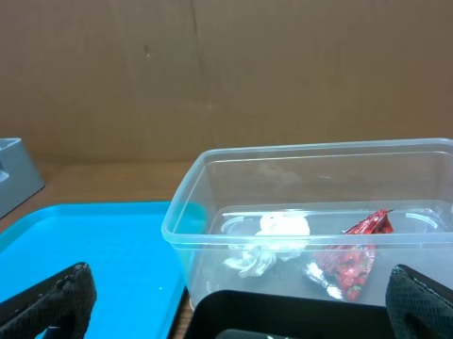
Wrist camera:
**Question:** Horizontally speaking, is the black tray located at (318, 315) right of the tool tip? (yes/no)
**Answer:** Yes

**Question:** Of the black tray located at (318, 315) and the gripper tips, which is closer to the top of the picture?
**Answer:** The gripper tips

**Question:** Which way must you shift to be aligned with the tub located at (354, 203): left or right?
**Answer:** right

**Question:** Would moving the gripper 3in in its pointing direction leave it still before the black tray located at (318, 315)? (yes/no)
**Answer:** Yes

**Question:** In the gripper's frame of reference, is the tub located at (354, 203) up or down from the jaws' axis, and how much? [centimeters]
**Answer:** 14.9 down

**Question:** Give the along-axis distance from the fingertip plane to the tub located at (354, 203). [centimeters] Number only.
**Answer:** 29.3

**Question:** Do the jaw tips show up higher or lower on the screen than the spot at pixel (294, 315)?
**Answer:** Higher

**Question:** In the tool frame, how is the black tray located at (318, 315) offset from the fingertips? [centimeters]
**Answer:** 6.6 to the right, then 14.7 down, then 10.9 forward

